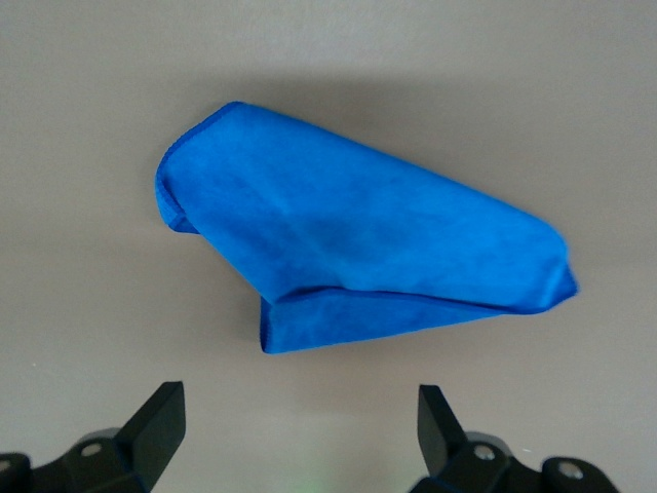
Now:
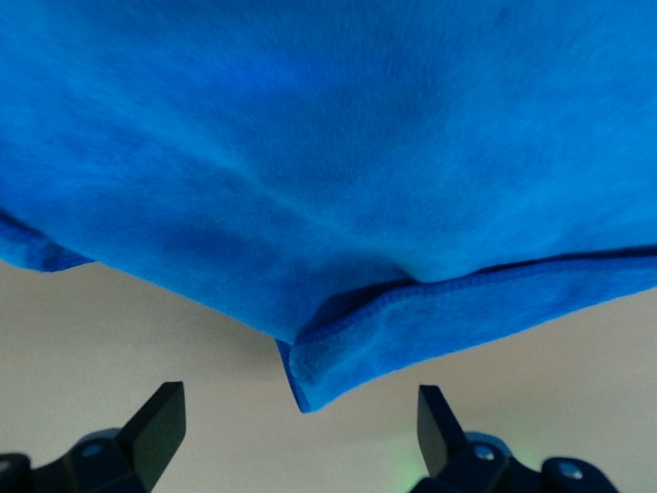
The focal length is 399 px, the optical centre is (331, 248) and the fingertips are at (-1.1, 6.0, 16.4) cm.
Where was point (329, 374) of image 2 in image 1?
[287, 328]
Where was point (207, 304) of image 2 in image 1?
[240, 269]
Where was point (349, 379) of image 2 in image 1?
[296, 340]
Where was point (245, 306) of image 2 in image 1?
[258, 275]
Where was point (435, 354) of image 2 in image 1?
[346, 340]
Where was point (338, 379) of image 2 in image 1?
[290, 336]
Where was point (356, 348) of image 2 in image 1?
[305, 318]
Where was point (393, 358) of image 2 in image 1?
[323, 336]
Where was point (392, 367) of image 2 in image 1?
[321, 342]
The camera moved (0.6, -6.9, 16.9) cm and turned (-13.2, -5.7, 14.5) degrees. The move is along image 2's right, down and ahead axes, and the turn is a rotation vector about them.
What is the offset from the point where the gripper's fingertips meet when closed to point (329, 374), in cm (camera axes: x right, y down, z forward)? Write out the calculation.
In image 1: (287, 328)
Lens distortion: small
Corrected for the turn = (287, 328) rotated by (13.2, 5.7, -14.5) degrees = (337, 239)
Shift in y = 239 − 374 = -135 px
Pixels from centre = 239 − 248 = -9 px
Depth = (focal length × move down − pixels from centre × move ahead) ÷ shift = (399 × (-6.9) − (-9) × 16.9) ÷ (-135) = (-2753.1 − (-152.1)) ÷ (-135) = -2601 ÷ (-135) = 19.3 cm
Right of the camera = (x − centre x) × depth ÷ focal length = (329 − 331) × 19.3 ÷ 399 = -0.1 cm
Down from the camera = (y − centre y) × depth ÷ focal length = (374 − 248) × 19.3 ÷ 399 = 6.1 cm
Offset = (right, down, depth) − fingertips = (-0.1, 6.1, 19.3) − (-1.1, 6.0, 16.4) = (1.0, 0.1, 2.9) cm
Is that point where the fingertips would close? no
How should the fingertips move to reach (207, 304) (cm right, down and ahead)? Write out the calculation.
In image 1: (240, 269)
Lens distortion: small
Corrected for the turn = (240, 269) rotated by (13.2, 5.7, -14.5) degrees = (277, 195)
Shift in y = 195 − 304 = -109 px
Pixels from centre = 195 − 248 = -53 px
Depth = (focal length × move down − pixels from centre × move ahead) ÷ shift = (399 × (-6.9) − (-53) × 16.9) ÷ (-109) = (-2753.1 − (-895.7)) ÷ (-109) = -1857.4 ÷ (-109) = 17.0 cm
Right of the camera = (x − centre x) × depth ÷ focal length = (207 − 331) × 17.0 ÷ 399 = -5.3 cm
Down from the camera = (y − centre y) × depth ÷ focal length = (304 − 248) × 17.0 ÷ 399 = 2.4 cm
Offset = (right, down, depth) − fingertips = (-5.3, 2.4, 17.0) − (-1.1, 6.0, 16.4) = (-4.2, -3.6, 0.6) cm
Is that point where the fingertips would close? no
